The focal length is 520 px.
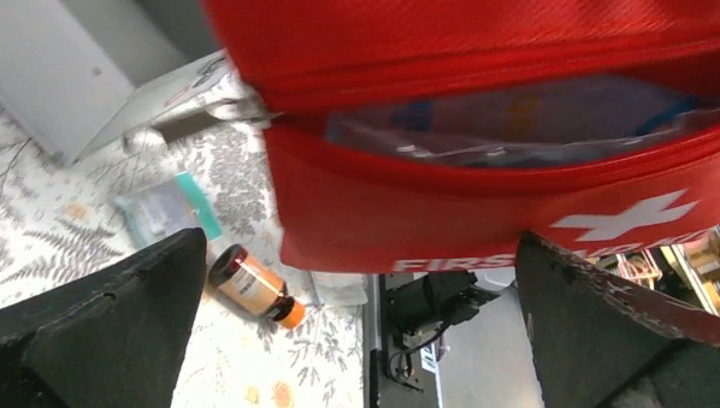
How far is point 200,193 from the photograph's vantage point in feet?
1.79

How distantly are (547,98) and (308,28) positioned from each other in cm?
5.6

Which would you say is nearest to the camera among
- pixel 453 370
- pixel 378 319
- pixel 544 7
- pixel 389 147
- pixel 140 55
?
pixel 544 7

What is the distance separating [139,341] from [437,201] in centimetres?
7.3

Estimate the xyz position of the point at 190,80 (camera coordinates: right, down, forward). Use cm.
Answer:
(-16.0, -11.8, 48.4)

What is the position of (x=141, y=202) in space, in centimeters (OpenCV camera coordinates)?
(-19.8, -0.1, 47.0)

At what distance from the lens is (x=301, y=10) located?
9.5 cm

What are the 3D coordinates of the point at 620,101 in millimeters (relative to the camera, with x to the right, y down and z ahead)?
(61, -24, 119)

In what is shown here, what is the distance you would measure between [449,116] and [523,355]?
958 mm

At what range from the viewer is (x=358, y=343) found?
2.079ft

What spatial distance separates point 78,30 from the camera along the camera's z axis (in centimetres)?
36.8

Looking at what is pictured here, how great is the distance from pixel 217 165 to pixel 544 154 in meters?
0.51

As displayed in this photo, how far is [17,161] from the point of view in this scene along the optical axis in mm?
414

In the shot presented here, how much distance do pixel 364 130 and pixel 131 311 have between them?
0.06m

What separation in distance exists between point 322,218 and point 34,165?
1.275 ft

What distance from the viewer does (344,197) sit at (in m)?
0.12

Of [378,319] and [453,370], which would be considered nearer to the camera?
[378,319]

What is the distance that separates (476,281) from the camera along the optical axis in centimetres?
60.3

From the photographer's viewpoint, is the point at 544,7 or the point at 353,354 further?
the point at 353,354

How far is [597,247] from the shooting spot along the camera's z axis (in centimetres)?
15.4

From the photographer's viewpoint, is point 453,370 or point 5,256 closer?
point 5,256

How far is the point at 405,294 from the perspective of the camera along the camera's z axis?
27.03 inches

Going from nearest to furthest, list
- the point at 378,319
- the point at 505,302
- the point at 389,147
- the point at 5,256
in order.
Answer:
the point at 389,147
the point at 5,256
the point at 378,319
the point at 505,302
